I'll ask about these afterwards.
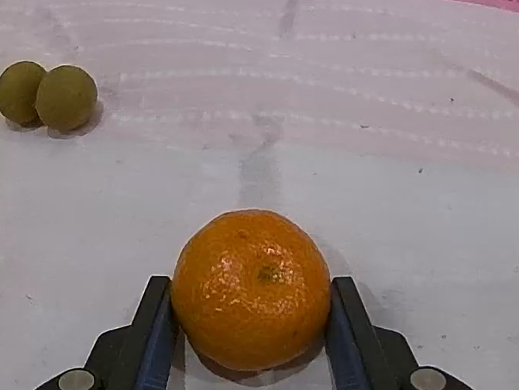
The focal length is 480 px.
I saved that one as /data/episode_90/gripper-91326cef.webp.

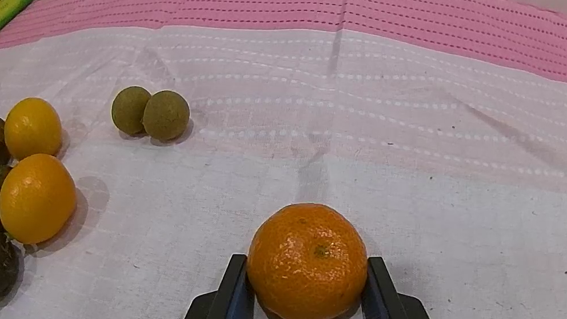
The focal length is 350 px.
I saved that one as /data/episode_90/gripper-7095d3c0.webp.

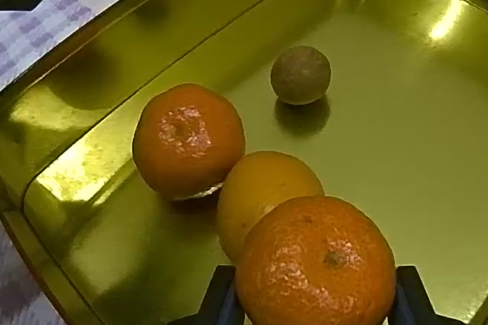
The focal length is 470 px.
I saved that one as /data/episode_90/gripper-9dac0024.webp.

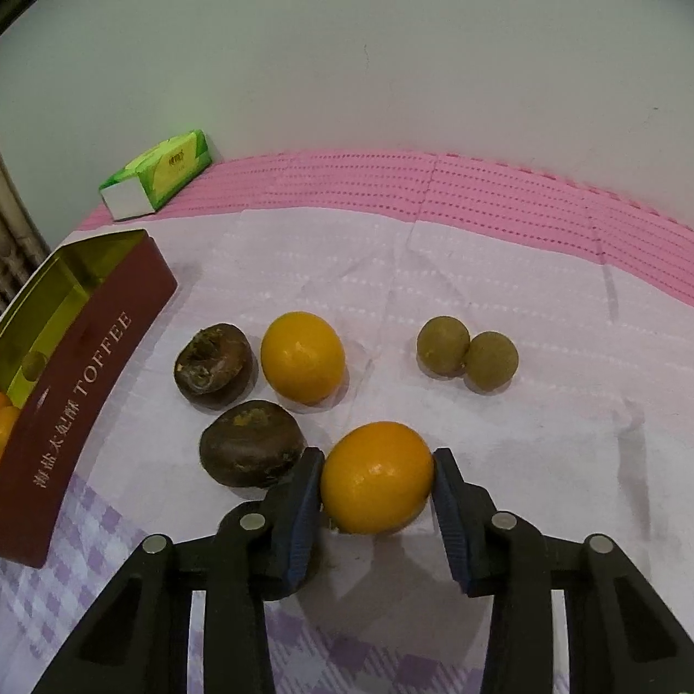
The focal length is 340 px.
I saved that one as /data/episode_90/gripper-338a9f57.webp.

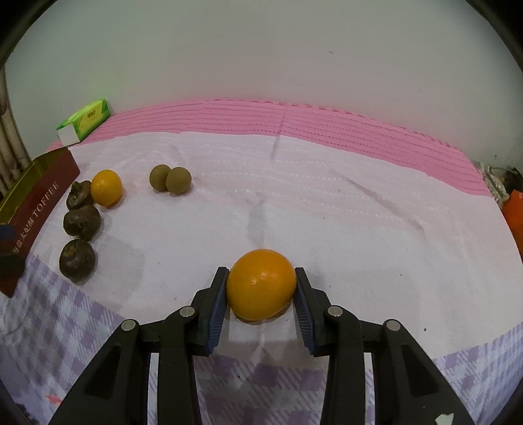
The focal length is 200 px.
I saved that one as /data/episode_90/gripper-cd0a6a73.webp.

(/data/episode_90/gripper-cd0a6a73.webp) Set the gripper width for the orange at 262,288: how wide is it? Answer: approx. 0.037 m
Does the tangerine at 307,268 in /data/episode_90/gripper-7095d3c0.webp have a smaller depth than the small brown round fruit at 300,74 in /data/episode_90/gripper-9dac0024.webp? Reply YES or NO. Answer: YES
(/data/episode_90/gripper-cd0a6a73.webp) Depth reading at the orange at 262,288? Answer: approx. 0.093 m
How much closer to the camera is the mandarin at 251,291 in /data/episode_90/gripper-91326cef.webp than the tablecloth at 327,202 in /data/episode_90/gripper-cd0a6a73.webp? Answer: 0.069 m
